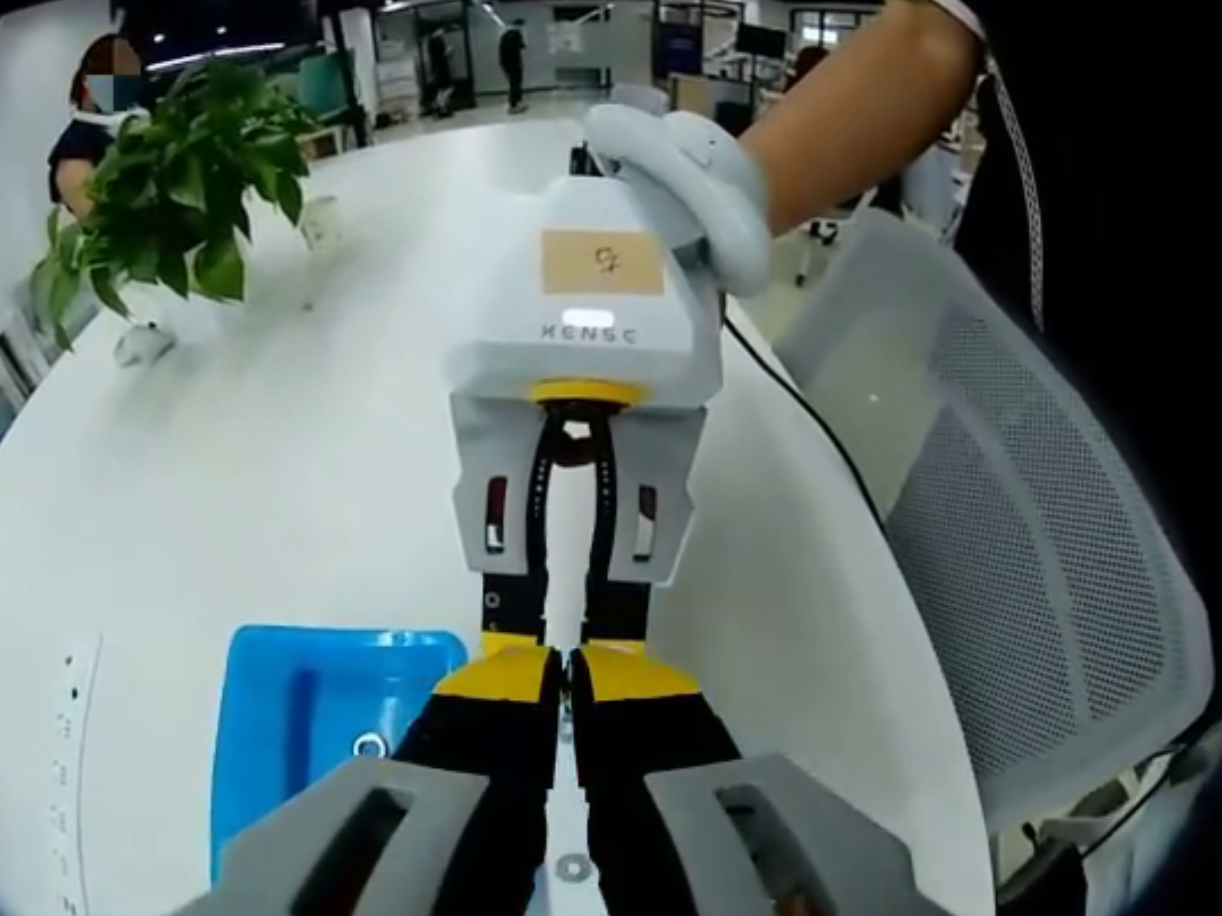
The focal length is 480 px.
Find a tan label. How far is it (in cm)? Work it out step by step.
Location: (581, 259)
Endpoints: (542, 261), (663, 261)
Span in pixels = 663 - 542 = 121 px
Physical span: about 2.5 cm
Distance = focal length * physical span / span in pixels = 480 * 2.5 / 121 = 9.9 cm
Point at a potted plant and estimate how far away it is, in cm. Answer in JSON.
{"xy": [223, 123], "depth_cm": 33.6}
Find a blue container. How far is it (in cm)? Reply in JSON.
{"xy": [314, 699], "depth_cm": 20.3}
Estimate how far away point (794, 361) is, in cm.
38.6
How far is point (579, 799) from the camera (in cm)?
17.4
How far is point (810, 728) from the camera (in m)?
0.185
